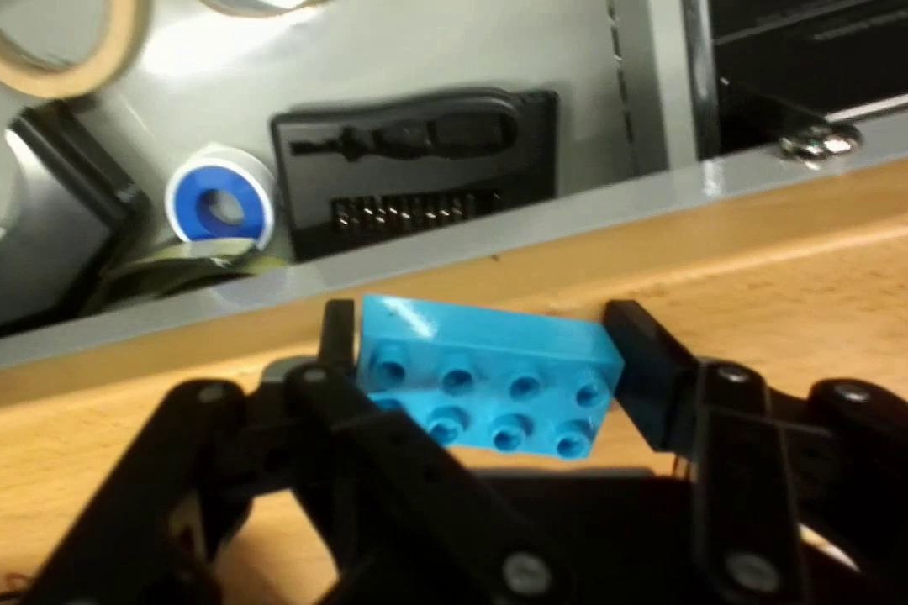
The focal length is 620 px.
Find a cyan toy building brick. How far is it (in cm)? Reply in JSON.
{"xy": [491, 370], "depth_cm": 15.0}
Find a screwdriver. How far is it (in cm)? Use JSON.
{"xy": [413, 139], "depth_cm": 28.3}
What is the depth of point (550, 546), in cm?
7.1
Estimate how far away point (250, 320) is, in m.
0.218
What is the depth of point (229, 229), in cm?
32.9
